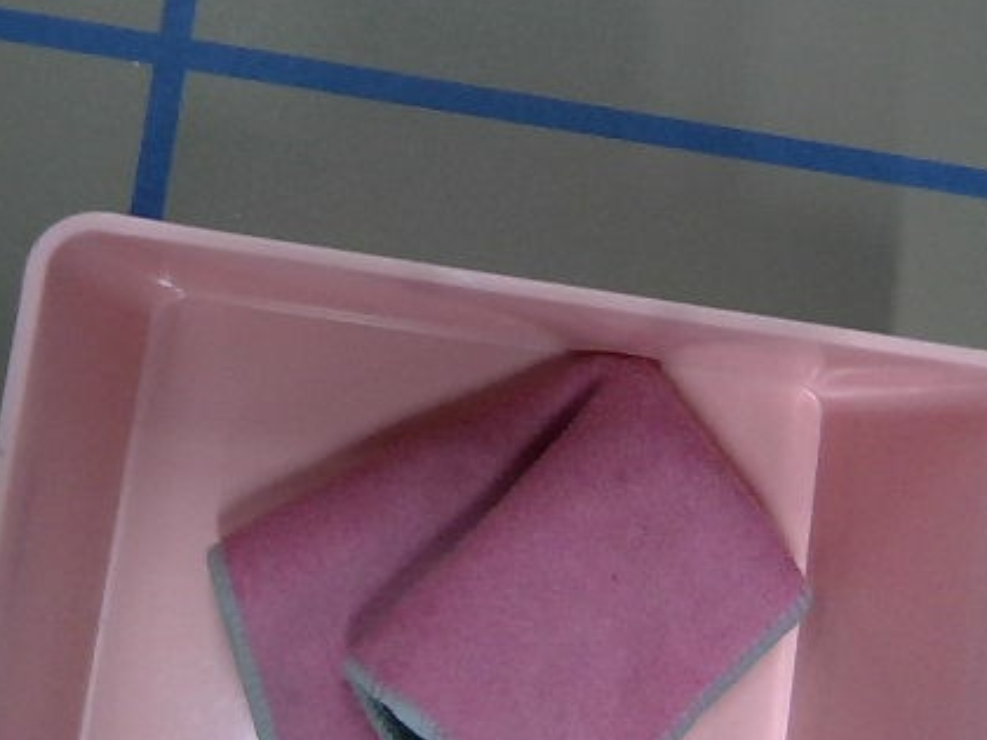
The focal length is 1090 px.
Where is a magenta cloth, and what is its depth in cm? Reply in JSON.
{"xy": [480, 628], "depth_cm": 31.6}
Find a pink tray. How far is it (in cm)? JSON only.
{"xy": [191, 365], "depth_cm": 33.9}
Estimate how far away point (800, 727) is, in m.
0.348
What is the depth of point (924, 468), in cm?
30.6
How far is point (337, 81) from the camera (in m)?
0.355
